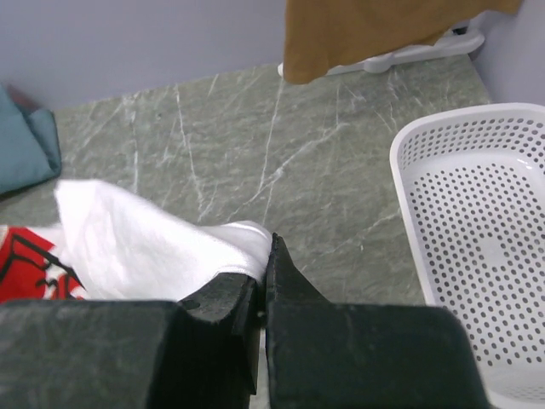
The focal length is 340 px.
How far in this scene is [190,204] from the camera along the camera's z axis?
1.852ft

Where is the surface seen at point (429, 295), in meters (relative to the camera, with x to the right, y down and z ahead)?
(0.160, 0.098, 0.355)

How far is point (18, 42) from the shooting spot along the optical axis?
2.015 feet

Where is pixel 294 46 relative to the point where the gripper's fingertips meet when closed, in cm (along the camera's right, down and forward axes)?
(2.5, -22.3, 28.8)

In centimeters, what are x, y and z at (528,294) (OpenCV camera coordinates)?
(31.1, 11.4, 41.3)

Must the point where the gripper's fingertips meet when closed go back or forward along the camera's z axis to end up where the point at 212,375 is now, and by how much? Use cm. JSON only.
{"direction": "back", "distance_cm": 9.7}

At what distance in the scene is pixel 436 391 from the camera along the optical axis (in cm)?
2.9

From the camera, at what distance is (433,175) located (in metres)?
0.507

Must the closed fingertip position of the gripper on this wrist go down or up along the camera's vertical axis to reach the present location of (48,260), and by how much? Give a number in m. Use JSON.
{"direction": "down", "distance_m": 0.038}

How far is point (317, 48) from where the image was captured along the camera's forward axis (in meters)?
0.450

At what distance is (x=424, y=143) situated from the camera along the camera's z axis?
48.3cm

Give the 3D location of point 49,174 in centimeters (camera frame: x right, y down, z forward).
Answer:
(-43.8, -5.5, 63.3)

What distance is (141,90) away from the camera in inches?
28.33

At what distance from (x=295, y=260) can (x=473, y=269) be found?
239 millimetres

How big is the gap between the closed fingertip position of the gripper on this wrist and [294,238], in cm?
35.9

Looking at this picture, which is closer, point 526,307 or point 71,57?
point 526,307

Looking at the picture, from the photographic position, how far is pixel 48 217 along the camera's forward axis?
1.985 ft

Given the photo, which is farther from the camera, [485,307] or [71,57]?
[71,57]

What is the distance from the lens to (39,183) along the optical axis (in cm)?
64.7

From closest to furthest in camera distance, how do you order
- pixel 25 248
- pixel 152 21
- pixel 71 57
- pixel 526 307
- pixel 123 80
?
pixel 25 248
pixel 526 307
pixel 152 21
pixel 71 57
pixel 123 80

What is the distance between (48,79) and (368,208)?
692mm

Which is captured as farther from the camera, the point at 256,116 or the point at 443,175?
the point at 256,116

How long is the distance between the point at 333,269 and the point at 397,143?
0.634 feet

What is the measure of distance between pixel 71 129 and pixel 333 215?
0.582m

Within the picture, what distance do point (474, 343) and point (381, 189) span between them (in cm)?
23.7

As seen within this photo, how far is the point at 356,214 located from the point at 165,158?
1.180ft

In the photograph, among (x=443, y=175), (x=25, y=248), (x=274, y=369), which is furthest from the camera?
(x=443, y=175)
